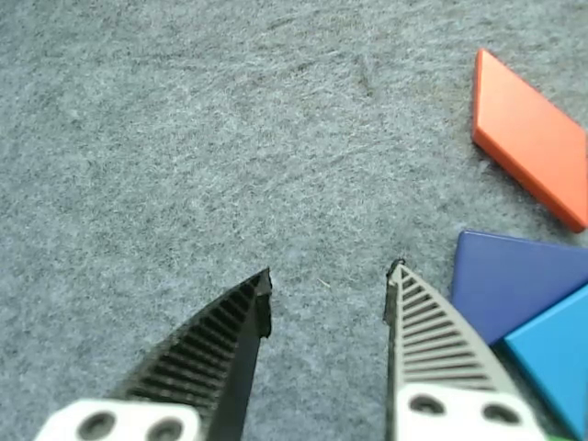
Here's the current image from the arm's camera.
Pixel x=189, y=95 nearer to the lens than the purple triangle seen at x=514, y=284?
no
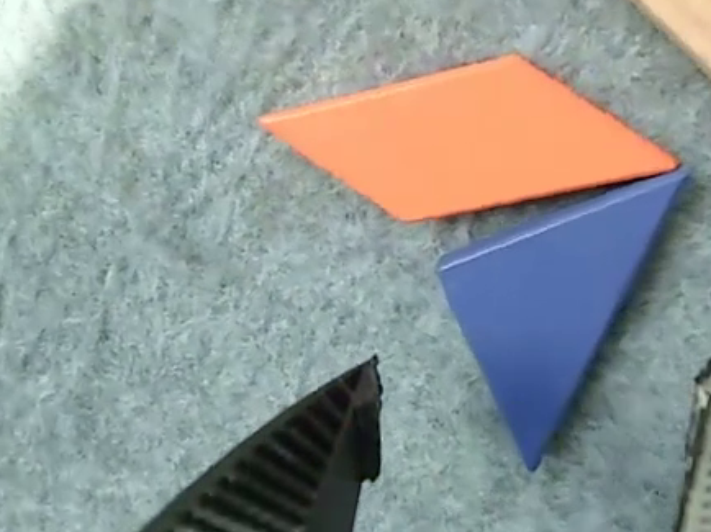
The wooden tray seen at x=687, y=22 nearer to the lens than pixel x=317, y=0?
yes
